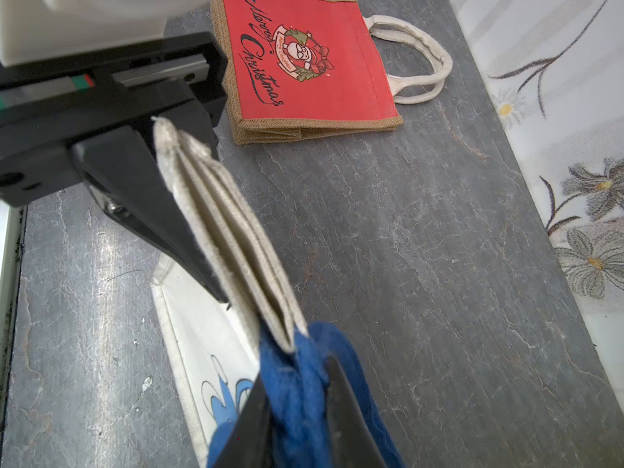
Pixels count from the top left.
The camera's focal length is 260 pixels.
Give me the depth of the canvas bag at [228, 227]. 3.4 in.
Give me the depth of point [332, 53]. 16.2 in.
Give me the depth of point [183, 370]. 9.6 in.
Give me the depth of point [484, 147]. 18.7 in.
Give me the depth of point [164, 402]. 10.0 in.
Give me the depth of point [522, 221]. 17.7 in.
